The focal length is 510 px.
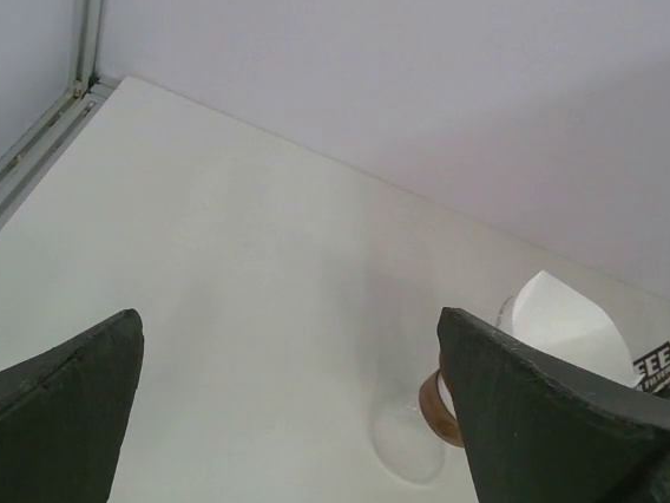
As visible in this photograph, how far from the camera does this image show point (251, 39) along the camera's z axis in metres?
0.685

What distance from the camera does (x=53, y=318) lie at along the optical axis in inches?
17.30

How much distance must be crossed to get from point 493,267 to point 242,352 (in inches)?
17.95

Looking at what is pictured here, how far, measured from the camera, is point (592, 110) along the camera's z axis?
735 millimetres

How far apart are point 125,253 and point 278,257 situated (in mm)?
180

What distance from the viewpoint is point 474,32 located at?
2.200 feet

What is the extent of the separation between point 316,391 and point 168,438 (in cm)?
15.8

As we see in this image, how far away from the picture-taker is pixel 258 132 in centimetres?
77.1

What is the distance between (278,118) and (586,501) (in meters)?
0.735

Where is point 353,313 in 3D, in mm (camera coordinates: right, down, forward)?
(20, 74, 609)

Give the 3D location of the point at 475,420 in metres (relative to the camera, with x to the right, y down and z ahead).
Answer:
(0.034, 0.041, 0.124)

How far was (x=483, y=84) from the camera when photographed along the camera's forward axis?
716mm

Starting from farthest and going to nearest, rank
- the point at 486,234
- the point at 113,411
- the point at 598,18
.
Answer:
1. the point at 486,234
2. the point at 598,18
3. the point at 113,411

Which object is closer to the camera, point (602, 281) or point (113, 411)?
point (113, 411)

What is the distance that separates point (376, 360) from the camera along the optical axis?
577mm

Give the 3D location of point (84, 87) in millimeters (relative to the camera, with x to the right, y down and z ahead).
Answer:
(-361, -235, 703)

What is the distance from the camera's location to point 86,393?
0.104 m

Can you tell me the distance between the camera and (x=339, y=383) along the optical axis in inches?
20.95

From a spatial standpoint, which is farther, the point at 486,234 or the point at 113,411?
the point at 486,234

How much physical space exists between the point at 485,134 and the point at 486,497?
713mm

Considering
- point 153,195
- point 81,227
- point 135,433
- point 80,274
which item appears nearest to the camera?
point 135,433

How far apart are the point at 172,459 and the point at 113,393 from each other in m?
0.328

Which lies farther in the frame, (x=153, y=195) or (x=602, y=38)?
(x=602, y=38)
